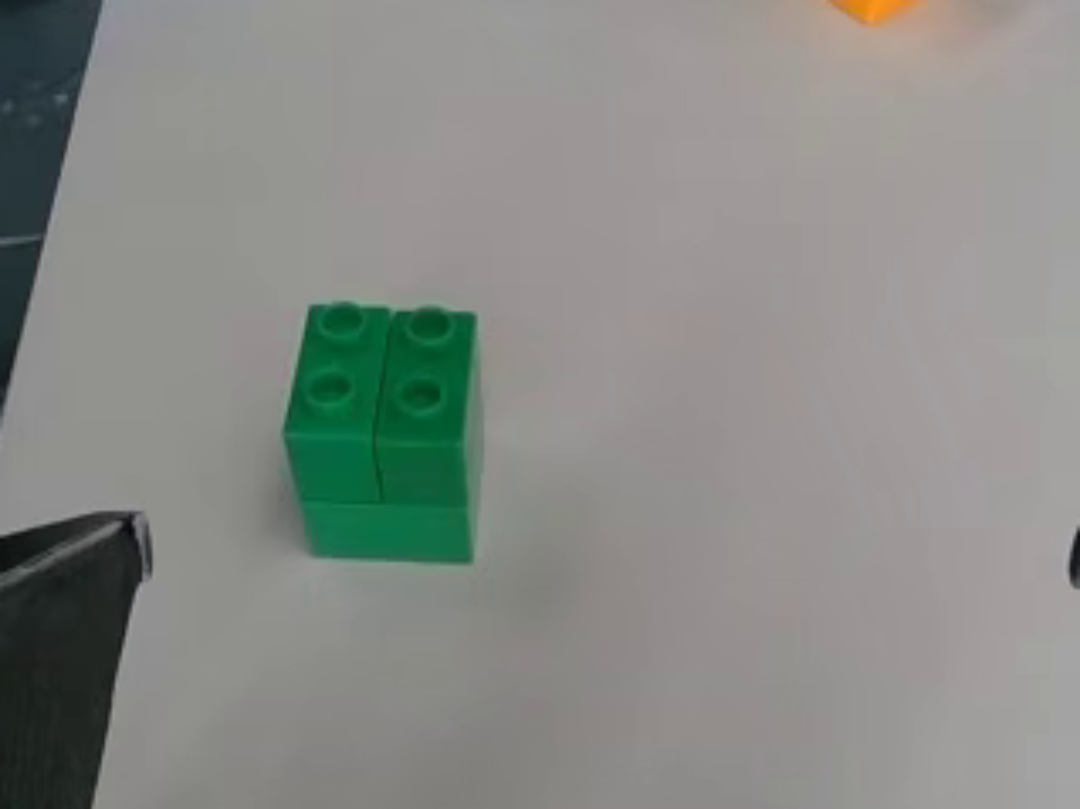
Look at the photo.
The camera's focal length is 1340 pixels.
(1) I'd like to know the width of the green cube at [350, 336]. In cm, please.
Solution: About 1.4 cm
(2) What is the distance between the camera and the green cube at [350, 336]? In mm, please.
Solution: About 226 mm
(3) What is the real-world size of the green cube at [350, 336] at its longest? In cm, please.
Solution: About 3.4 cm
